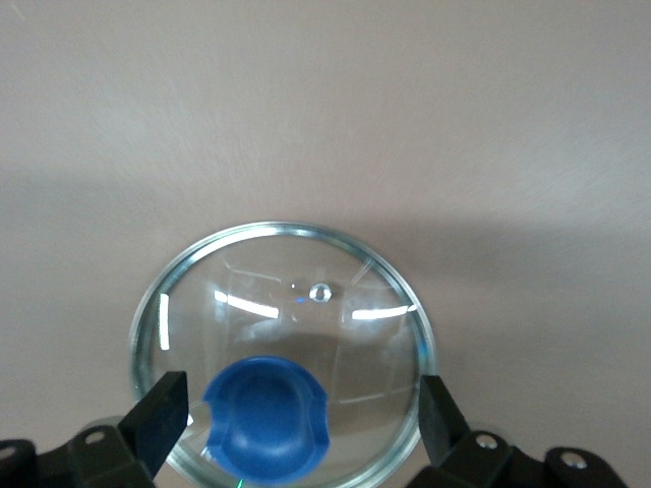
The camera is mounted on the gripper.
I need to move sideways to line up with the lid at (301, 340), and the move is 0.005 m to the left.
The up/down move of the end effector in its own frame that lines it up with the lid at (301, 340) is 0.004 m up.
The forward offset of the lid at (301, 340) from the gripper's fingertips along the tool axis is 0.063 m.
